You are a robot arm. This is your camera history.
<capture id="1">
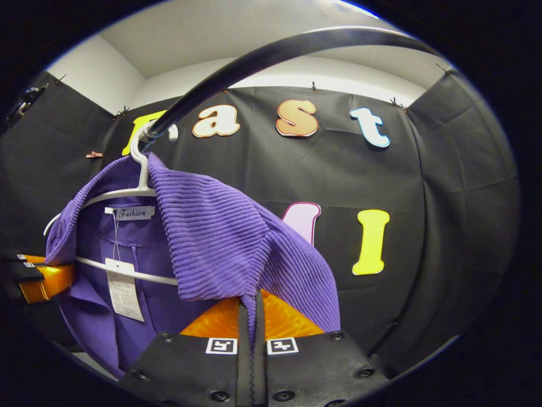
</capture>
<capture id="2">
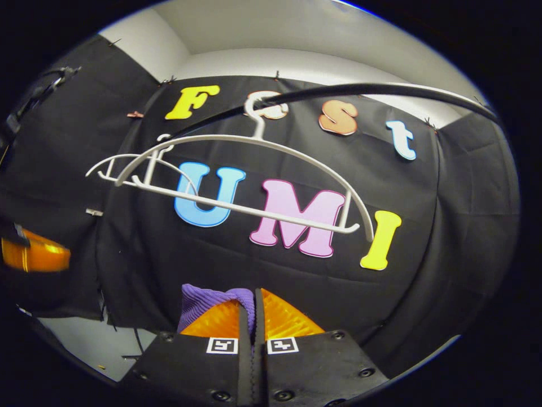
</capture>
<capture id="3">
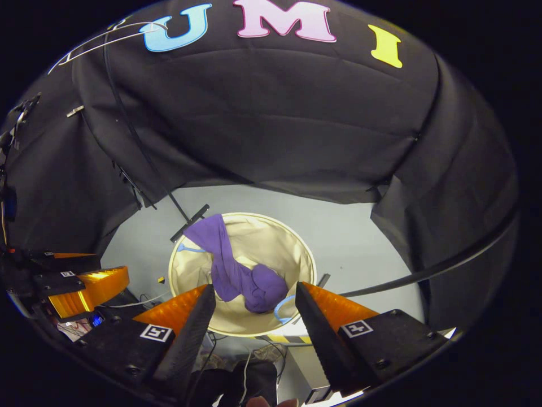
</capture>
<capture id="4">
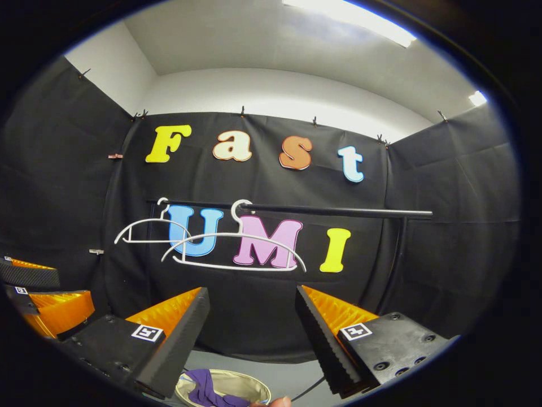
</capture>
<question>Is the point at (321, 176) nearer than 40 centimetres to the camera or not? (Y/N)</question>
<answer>N</answer>
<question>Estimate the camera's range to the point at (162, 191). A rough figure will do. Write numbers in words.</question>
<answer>ninety-two centimetres</answer>
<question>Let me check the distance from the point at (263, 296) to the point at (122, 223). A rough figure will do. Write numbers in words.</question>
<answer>one hundred two centimetres</answer>
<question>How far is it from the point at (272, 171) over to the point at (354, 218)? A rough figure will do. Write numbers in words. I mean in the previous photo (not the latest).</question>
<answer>fifty-seven centimetres</answer>
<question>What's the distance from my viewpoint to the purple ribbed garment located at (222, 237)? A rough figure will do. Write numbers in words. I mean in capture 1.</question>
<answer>thirteen centimetres</answer>
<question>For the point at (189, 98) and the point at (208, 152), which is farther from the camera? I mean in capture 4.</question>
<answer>the point at (189, 98)</answer>
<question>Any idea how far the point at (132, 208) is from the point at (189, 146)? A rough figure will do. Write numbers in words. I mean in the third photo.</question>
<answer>eighty-two centimetres</answer>
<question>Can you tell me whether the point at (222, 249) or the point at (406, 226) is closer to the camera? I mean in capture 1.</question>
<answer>the point at (222, 249)</answer>
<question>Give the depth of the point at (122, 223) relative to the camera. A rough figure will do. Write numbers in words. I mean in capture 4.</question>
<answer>eighty-six centimetres</answer>
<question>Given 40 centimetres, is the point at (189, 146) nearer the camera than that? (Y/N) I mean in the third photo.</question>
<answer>N</answer>
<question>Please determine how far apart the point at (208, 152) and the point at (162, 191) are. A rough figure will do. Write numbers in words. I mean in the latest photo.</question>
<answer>thirty-eight centimetres</answer>
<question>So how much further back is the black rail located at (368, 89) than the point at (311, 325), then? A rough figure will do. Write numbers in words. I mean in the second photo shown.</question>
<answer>six centimetres</answer>
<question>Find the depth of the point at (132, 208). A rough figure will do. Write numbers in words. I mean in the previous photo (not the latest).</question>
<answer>one hundred twelve centimetres</answer>
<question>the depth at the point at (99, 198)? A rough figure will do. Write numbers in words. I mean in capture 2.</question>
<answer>seventy-one centimetres</answer>
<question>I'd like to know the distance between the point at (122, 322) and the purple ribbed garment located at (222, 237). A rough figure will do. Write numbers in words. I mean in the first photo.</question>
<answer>twenty-two centimetres</answer>
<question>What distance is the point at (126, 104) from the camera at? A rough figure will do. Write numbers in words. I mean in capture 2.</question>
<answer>seventy-five centimetres</answer>
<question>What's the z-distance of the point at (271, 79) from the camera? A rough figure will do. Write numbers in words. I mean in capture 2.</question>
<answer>eighty-five centimetres</answer>
